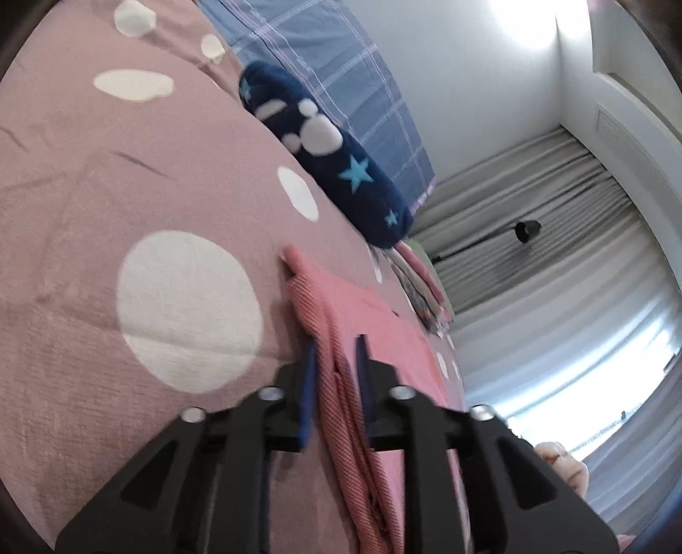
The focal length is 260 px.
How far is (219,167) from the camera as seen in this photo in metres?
0.15

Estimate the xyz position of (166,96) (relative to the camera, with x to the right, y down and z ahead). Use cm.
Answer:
(-12.4, -13.1, 12.5)

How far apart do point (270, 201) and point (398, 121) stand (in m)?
1.11

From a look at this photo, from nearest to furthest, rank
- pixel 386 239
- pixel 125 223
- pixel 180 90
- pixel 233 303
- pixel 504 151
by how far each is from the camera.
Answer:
pixel 125 223, pixel 233 303, pixel 180 90, pixel 386 239, pixel 504 151

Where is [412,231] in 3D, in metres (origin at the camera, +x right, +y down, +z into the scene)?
(0.505, -0.314, 1.728)

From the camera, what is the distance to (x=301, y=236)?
8.46 inches

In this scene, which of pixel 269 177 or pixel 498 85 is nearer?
pixel 269 177

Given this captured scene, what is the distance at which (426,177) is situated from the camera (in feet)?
4.55

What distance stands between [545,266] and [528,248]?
16.6cm

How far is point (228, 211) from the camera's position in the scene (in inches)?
5.46

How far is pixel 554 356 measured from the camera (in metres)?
1.07

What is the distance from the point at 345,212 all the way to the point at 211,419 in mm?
364

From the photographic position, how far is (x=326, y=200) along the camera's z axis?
0.34 meters

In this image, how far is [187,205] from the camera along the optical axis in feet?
0.36

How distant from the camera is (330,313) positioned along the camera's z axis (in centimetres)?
15.1

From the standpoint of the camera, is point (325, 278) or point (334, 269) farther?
point (334, 269)

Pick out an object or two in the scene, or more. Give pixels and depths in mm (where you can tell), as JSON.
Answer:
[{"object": "blue plaid sheet", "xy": [341, 64], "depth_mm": 715}, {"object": "small pink ribbed garment", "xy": [362, 315]}]
